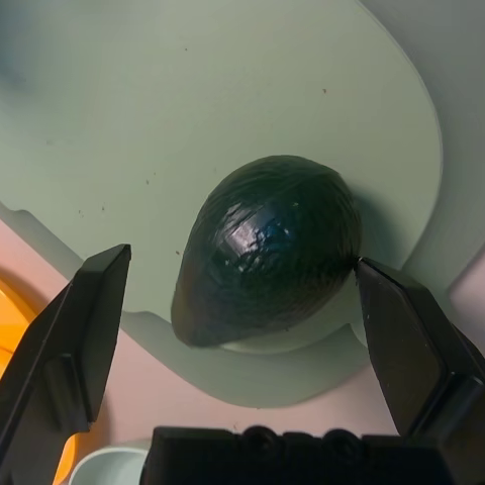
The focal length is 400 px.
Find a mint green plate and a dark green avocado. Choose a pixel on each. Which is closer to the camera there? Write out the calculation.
Mint green plate: at (92, 120), depth ≈ 20.7 cm
Dark green avocado: at (274, 245), depth ≈ 10.8 cm
Depths: 10.8 < 20.7
Closer: dark green avocado
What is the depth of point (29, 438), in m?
0.070
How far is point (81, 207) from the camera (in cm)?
23.0
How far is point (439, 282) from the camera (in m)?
0.150
